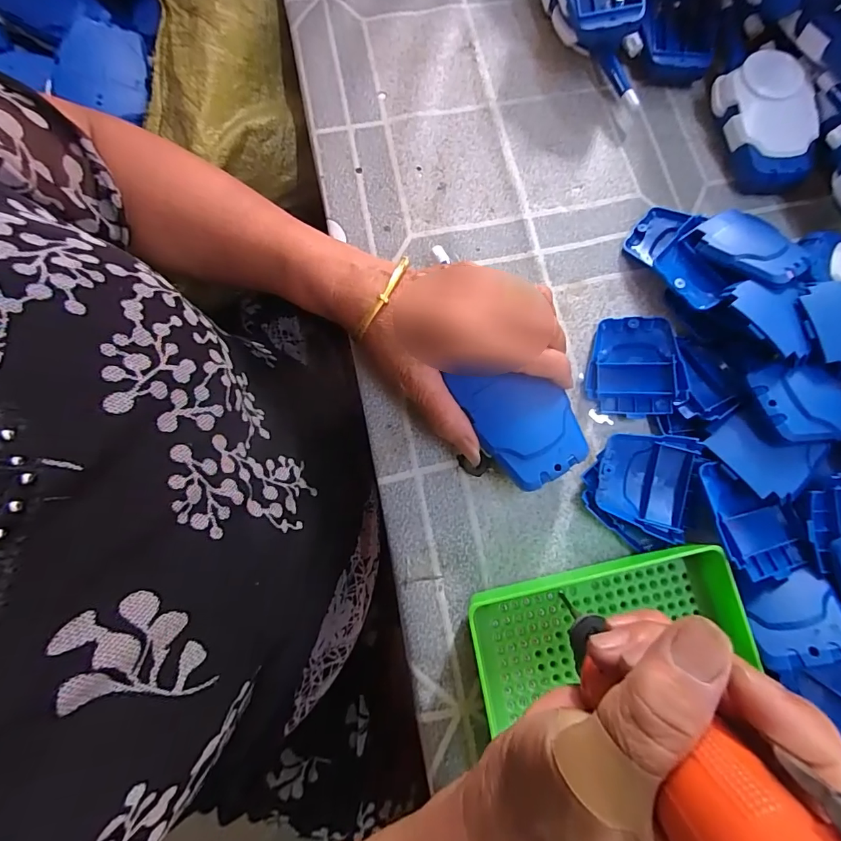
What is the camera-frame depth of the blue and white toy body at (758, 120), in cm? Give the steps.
Edge pixels: (764, 48), (764, 194)
Actual size parallel to the image plane ≈ 11.0 cm
Size in the image = 194 - 48 = 146 px
Focal length ≈ 440 px
Depth = focal length * actual size / size in the image = 440 * 11.0 / 146 = 33.2 cm
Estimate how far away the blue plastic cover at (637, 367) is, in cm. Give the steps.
Edge pixels: (631, 316), (631, 418)
Actual size parallel to the image plane ≈ 6.7 cm
Size in the image = 418 - 316 = 102 px
Depth = focal length * actual size / size in the image = 440 * 6.7 / 102 = 28.9 cm
